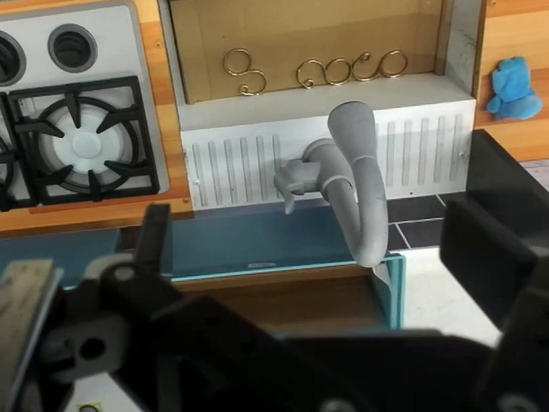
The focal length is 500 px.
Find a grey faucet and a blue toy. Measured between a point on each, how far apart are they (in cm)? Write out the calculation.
Grey faucet: at (372, 197), depth: about 33.0 cm
Blue toy: at (513, 88), depth: about 51.1 cm
Gap across the image: about 22.1 cm
Depth gap = 51.1 - 33.0 = 18.1 cm
Distance = sqrt(gap across the image^2 + depth gap^2) = sqrt(22.1^2 + 18.1^2) = 28.6 cm
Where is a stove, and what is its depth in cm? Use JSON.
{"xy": [16, 99], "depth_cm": 55.7}
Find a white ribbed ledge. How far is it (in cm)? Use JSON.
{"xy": [425, 156], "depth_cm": 55.7}
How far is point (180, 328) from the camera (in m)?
0.088
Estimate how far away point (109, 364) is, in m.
0.115
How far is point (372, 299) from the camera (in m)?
0.483
